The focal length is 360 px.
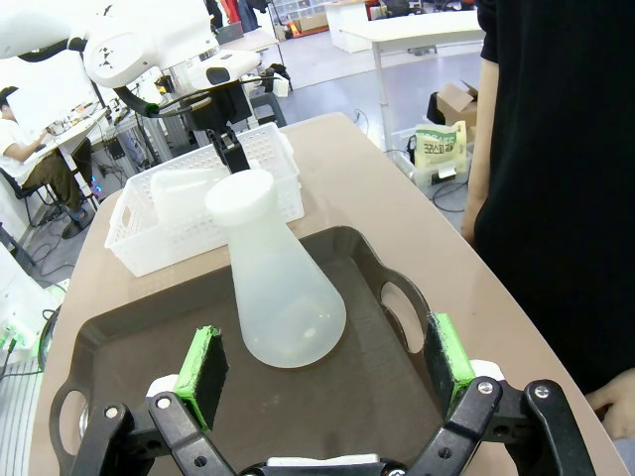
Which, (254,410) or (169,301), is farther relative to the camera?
(169,301)

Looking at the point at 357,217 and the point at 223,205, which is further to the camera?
the point at 357,217

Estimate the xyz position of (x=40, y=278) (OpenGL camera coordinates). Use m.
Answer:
(-2.180, -0.234, -2.205)

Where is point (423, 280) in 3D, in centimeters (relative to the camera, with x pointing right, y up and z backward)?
(11.1, -3.4, -37.0)

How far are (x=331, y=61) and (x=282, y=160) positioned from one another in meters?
4.540

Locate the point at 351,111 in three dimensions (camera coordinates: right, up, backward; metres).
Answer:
(0.296, 1.219, -3.038)

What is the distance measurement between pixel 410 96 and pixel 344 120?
2793mm

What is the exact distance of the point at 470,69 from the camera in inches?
137.96

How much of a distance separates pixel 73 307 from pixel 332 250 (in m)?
0.412

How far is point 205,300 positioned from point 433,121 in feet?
7.290

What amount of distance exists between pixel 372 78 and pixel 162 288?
381.8 cm

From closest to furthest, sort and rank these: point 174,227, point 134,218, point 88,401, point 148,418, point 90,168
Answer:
1. point 148,418
2. point 88,401
3. point 174,227
4. point 134,218
5. point 90,168

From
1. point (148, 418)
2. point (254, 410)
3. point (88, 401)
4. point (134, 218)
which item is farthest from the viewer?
point (134, 218)

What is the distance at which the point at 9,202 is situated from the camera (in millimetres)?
2615

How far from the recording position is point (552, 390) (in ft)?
0.259

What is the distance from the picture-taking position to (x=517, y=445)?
82mm

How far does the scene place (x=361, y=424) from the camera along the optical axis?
0.266 meters

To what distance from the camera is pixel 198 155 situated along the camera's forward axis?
23.09 inches

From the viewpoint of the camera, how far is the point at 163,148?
87.38 inches

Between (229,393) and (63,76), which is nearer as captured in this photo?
(229,393)

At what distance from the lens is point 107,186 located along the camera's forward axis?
2671 mm

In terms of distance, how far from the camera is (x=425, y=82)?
3.354 m

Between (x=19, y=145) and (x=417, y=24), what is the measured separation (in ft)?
8.937
